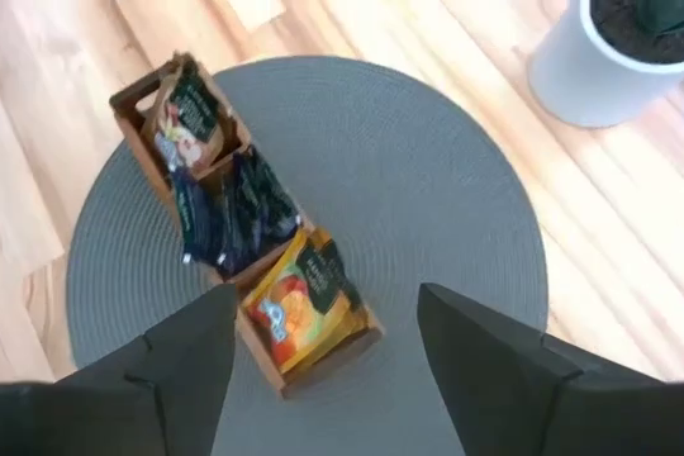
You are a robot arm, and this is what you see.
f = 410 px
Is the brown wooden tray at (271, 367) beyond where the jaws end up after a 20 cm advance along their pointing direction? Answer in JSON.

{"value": false}

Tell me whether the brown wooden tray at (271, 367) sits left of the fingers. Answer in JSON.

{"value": true}

